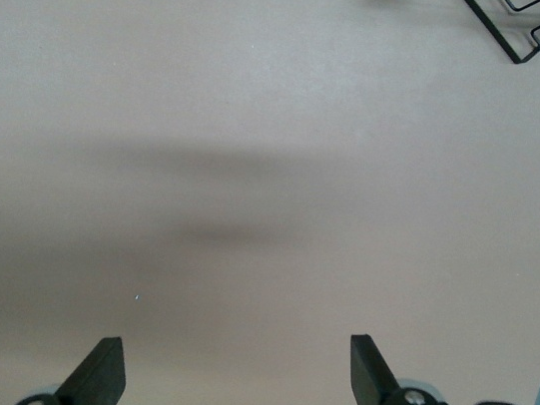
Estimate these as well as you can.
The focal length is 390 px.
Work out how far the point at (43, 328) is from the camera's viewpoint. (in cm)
53.1 centimeters
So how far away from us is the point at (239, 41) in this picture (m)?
0.438 meters
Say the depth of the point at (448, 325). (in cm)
52.6 centimeters
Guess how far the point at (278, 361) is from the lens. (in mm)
542 millimeters
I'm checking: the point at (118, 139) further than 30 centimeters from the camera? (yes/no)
yes
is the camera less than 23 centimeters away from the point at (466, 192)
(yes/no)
no
